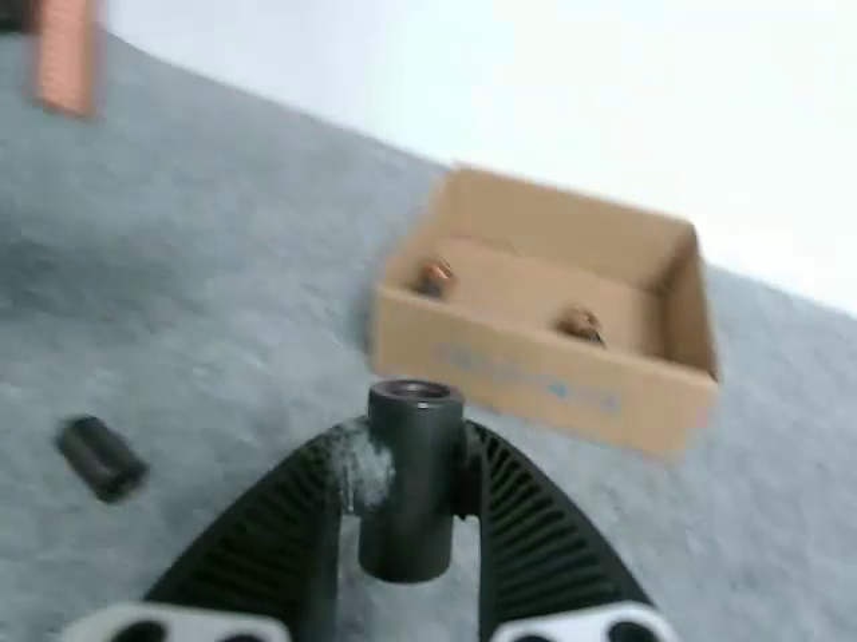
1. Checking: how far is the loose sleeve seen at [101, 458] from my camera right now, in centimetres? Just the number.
21.7
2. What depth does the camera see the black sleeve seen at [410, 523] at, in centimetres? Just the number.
11.7
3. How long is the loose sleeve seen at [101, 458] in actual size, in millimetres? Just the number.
37
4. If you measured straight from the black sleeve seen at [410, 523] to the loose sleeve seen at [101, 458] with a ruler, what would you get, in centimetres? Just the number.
15.4
